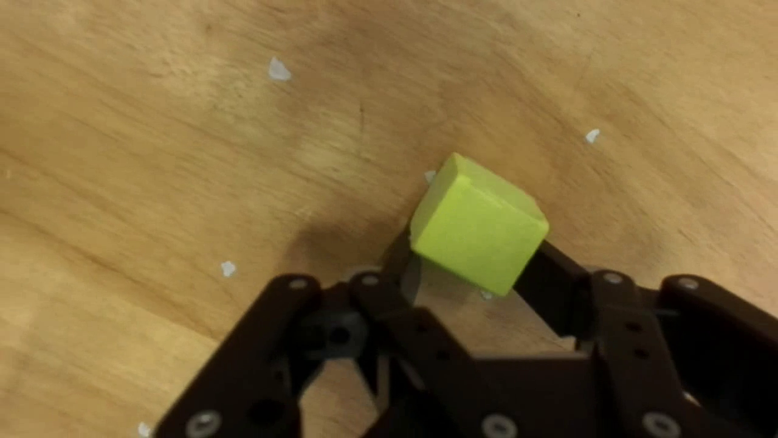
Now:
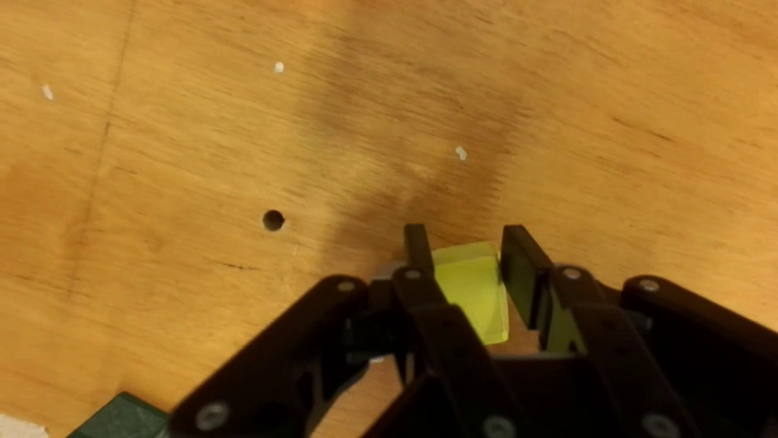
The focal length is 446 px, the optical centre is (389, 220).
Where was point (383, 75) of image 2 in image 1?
out of view
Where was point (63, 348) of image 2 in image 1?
out of view
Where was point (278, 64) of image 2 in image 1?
out of view
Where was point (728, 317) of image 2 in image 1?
on the gripper
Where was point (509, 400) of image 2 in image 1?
on the gripper
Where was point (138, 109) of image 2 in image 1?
out of view
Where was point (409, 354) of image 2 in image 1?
on the gripper
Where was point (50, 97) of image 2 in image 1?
out of view
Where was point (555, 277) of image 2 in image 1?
on the gripper
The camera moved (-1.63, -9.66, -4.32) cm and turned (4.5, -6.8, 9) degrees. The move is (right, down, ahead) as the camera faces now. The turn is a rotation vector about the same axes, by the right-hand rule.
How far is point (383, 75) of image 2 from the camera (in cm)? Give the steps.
Same point in image 1: out of view, so can't triangulate
Depth by eye ≈ 18.6 cm
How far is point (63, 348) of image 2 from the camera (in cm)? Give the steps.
Same point in image 1: out of view, so can't triangulate
Depth by eye ≈ 21.0 cm
